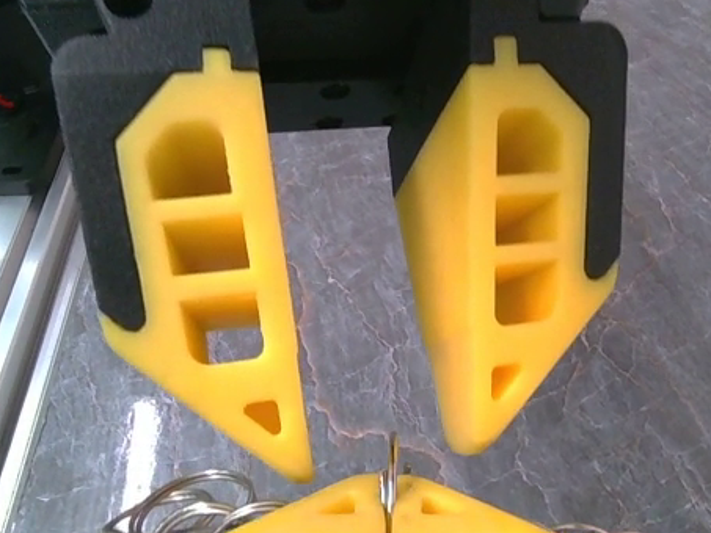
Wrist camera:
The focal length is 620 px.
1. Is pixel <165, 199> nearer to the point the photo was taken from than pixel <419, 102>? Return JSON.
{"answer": true}
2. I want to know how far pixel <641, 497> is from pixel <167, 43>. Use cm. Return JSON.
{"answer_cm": 23.8}
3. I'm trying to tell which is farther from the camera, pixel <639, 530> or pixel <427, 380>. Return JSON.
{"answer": "pixel <427, 380>"}
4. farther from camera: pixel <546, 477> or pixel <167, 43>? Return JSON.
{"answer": "pixel <546, 477>"}
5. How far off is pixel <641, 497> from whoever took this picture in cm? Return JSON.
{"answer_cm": 23.4}
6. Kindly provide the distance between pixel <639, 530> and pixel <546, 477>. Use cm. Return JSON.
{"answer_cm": 3.9}
